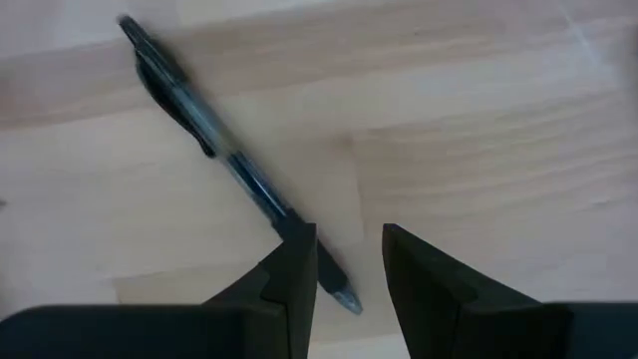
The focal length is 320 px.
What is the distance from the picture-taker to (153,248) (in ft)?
0.476

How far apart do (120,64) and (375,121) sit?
0.101 m

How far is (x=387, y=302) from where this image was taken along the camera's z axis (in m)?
0.151

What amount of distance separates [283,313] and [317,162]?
0.269 ft

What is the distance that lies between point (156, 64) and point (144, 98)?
0.015 m

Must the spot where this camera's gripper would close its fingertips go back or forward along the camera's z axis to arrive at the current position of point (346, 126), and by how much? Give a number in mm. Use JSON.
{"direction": "forward", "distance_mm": 19}

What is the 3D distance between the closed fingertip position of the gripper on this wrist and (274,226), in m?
0.041

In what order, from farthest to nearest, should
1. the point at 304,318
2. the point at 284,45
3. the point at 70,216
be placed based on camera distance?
1. the point at 70,216
2. the point at 284,45
3. the point at 304,318

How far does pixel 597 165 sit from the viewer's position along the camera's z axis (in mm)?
132

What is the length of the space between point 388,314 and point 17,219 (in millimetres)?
174

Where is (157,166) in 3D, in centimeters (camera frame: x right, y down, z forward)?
(-6.9, -0.7, 13.4)

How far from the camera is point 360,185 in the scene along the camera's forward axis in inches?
5.35

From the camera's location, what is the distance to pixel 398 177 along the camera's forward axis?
13.4 centimetres

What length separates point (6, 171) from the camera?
0.136 metres

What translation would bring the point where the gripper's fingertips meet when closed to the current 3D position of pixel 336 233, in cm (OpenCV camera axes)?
(-0.4, 0.4, 3.2)

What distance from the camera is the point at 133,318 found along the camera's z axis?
1.40 inches

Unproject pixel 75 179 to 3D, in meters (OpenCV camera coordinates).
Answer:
(-0.105, -0.001, 0.137)

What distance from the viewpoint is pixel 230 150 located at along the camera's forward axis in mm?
128

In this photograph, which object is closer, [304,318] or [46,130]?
[304,318]

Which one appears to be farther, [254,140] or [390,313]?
[390,313]

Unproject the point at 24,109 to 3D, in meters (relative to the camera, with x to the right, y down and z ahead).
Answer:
(-0.120, -0.029, 0.129)

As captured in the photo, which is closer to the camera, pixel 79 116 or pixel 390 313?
pixel 79 116

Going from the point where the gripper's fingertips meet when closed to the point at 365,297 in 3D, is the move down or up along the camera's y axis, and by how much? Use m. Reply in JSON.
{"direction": "down", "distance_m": 0.035}

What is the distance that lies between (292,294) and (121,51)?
0.383ft

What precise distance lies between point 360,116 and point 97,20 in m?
0.105

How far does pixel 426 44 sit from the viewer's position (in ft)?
0.394

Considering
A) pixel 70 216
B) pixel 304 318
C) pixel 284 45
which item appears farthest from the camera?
pixel 70 216
